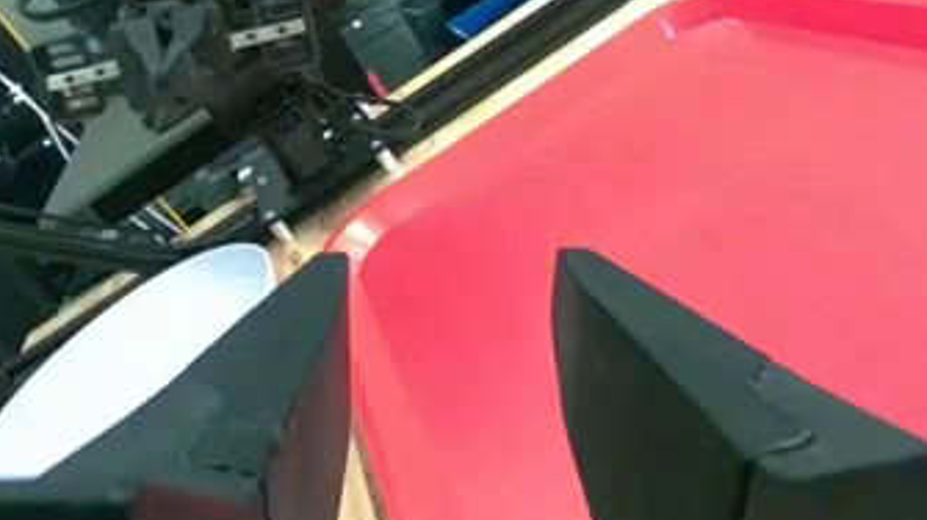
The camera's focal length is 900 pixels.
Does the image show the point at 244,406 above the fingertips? no
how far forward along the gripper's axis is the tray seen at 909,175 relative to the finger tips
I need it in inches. 10.1 in
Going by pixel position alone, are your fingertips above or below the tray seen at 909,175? below
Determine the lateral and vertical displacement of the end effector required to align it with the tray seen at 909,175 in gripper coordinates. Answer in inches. right 8.8 in and down 3.8 in
